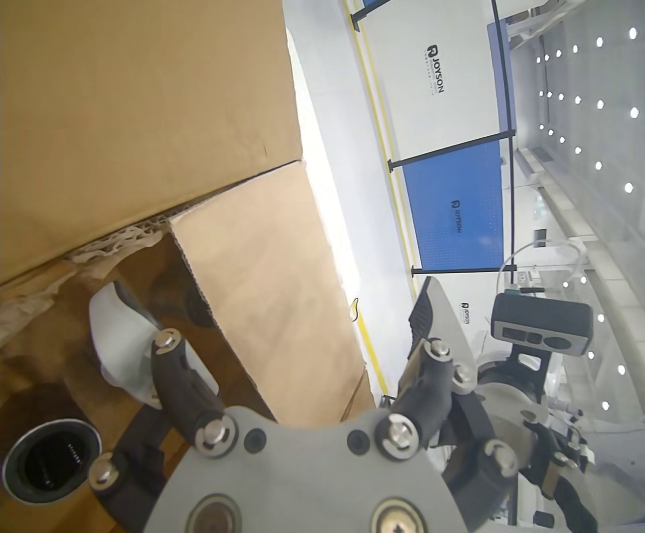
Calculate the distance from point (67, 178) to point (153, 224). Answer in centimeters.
3.3
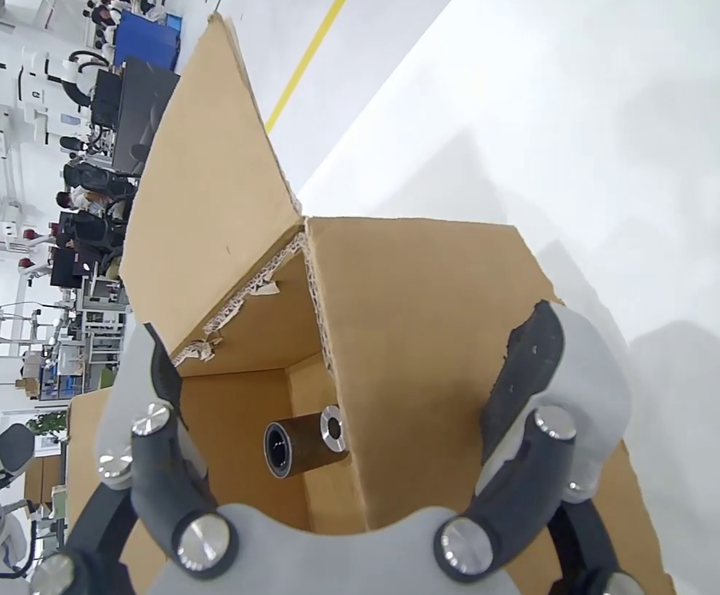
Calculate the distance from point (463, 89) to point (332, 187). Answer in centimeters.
17.9
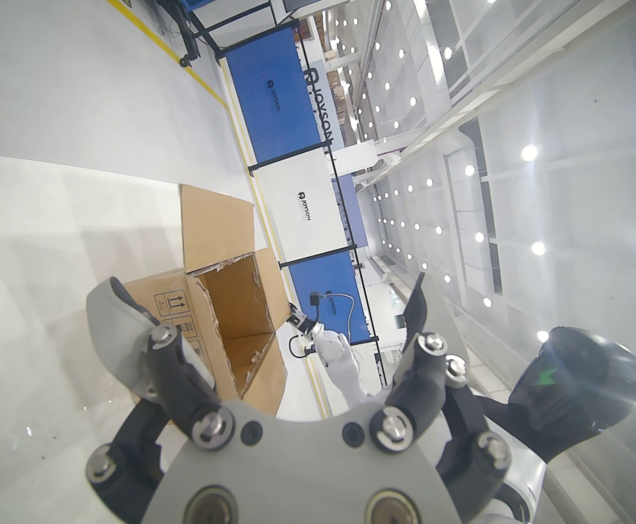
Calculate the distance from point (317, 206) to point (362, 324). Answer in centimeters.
184.8
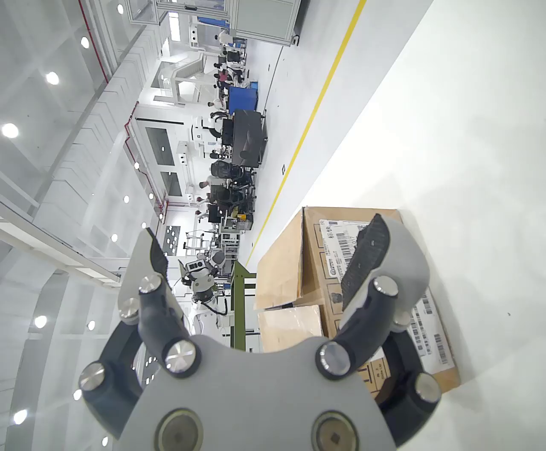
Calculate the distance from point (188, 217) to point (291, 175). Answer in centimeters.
564.0
